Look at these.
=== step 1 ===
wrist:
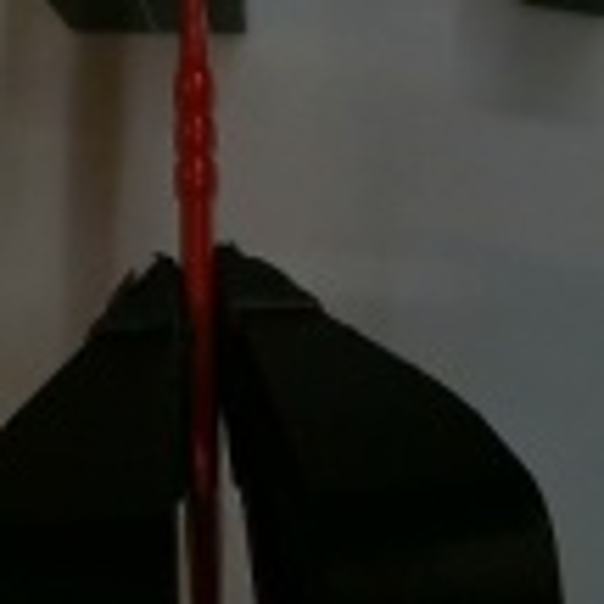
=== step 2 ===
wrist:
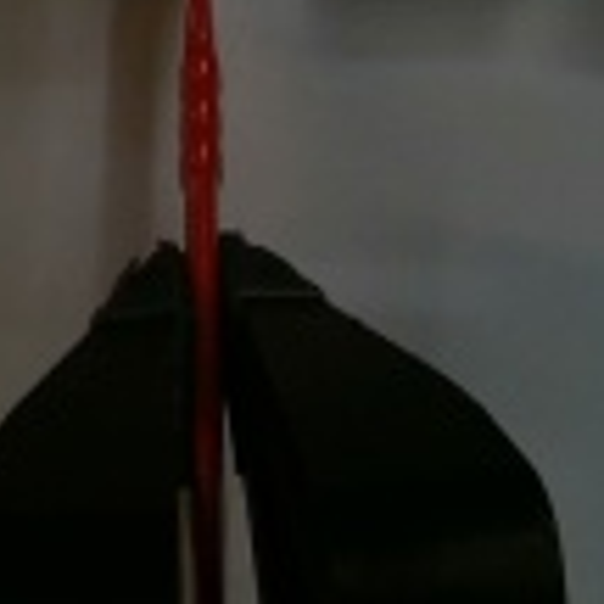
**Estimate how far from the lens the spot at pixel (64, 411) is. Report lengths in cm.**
8.9 centimetres.

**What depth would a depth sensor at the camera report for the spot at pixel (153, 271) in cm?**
12.3 centimetres.

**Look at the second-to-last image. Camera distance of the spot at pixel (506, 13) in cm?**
17.4 centimetres.

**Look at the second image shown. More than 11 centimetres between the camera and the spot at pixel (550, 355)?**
Yep.

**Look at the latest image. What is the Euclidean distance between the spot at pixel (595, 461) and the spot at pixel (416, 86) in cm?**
5.7 centimetres.

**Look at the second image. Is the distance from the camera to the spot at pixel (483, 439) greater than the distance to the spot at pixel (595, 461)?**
Nope.

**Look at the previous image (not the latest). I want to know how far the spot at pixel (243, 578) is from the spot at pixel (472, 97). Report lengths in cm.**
8.2 centimetres.

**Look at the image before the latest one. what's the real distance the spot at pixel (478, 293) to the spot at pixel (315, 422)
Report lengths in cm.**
9.3 centimetres.

